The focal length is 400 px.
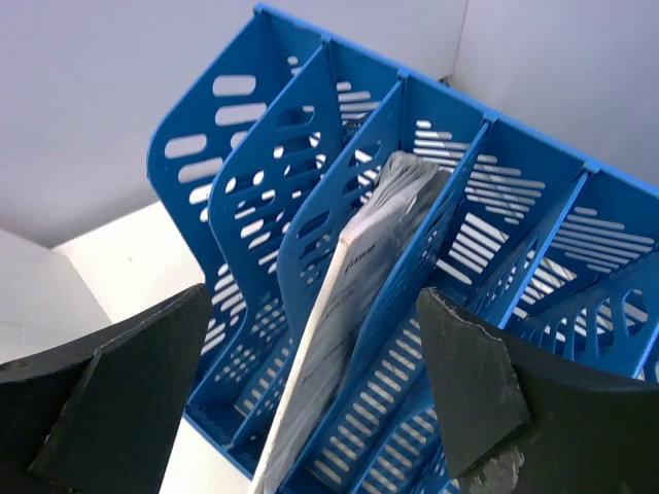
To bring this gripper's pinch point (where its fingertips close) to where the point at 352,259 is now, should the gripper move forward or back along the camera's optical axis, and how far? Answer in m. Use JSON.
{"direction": "forward", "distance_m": 0.032}

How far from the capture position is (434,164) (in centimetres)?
25.1

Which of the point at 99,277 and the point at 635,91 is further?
the point at 99,277

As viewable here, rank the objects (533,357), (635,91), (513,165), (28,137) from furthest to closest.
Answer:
(28,137)
(635,91)
(513,165)
(533,357)

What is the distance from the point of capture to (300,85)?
235mm

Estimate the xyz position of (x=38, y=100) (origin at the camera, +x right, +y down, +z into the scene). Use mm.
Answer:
(-282, -148, 386)

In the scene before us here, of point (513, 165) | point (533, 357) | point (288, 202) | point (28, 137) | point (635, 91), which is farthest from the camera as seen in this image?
point (28, 137)

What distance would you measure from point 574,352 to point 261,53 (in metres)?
0.279

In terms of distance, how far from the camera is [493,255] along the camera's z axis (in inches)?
12.51

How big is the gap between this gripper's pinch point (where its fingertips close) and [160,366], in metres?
0.060

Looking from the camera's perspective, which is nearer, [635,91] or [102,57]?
[635,91]

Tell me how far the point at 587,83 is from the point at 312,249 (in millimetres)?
333

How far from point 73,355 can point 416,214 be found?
19.4 cm

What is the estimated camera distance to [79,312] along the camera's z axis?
0.466m

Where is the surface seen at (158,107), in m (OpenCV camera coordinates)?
(-0.191, -0.162, 0.445)

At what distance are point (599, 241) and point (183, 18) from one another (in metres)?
0.388

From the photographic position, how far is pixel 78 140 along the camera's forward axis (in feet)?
1.447

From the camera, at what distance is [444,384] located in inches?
4.63

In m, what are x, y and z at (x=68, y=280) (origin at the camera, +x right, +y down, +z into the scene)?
(-0.330, 0.035, 0.504)

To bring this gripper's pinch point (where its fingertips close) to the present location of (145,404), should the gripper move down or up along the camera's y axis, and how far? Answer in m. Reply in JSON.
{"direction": "down", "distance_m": 0.021}

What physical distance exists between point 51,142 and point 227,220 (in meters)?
0.318

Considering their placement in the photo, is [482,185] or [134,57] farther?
[134,57]

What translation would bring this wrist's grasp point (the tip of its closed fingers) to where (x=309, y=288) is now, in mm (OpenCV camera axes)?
(-7, 7, 122)

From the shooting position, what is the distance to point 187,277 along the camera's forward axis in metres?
0.523

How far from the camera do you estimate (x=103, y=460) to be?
0.081 m

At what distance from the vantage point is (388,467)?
42.0 centimetres

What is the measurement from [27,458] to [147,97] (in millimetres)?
442
